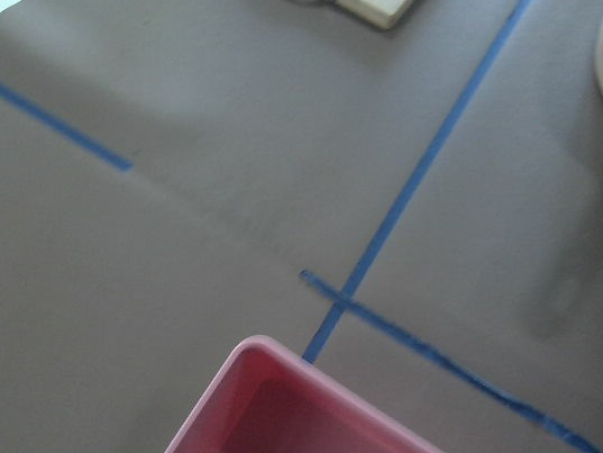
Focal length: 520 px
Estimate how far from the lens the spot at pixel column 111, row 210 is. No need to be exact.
Approx. 419mm
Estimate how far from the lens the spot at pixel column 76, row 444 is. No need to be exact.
Approx. 362mm
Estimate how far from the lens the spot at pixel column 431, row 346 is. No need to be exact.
Approx. 379mm
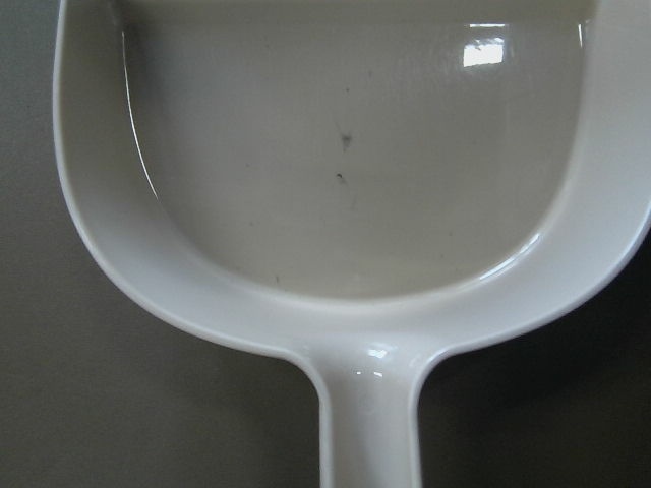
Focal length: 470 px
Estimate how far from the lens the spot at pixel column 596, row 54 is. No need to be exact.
Approx. 205mm
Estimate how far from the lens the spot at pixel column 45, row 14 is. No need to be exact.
Approx. 217mm
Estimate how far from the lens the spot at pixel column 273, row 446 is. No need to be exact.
Approx. 203mm
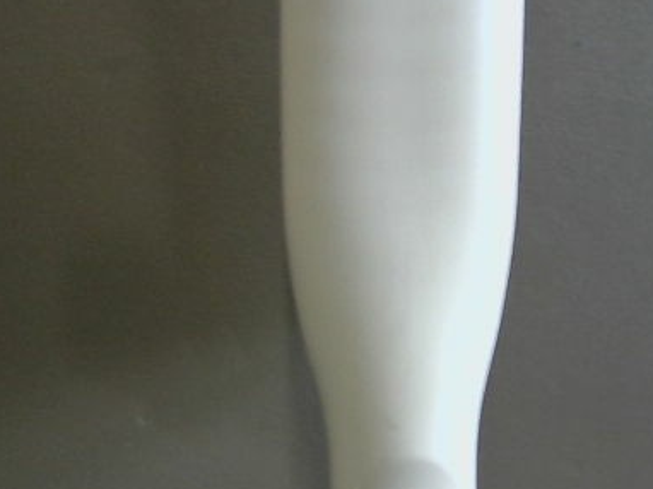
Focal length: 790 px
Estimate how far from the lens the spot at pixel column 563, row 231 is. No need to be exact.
Approx. 197mm
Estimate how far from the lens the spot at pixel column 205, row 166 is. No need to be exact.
Approx. 202mm
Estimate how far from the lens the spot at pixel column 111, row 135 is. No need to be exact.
Approx. 202mm
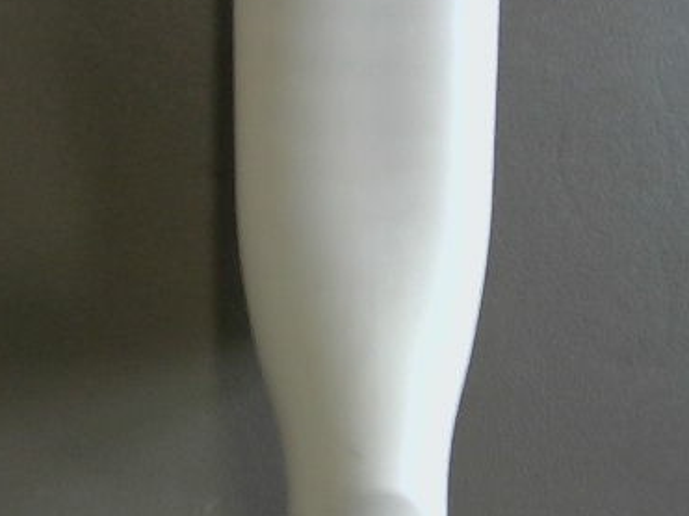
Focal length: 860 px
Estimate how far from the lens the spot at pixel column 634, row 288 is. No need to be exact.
Approx. 200mm
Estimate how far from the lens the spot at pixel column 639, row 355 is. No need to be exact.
Approx. 202mm
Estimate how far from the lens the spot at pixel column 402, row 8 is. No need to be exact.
Approx. 119mm
